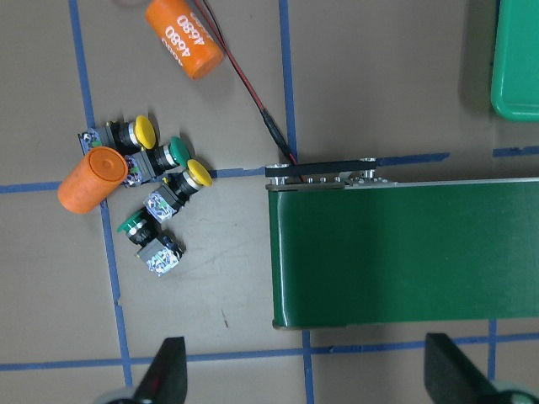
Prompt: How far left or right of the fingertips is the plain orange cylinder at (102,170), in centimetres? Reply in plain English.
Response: Lining my fingers up with the plain orange cylinder at (102,170) takes a sideways move of 19.6 centimetres left.

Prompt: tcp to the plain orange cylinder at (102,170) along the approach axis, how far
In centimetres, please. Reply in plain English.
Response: Depth-wise, along the approach, the plain orange cylinder at (102,170) lies in front of the fingers by 26.6 centimetres.

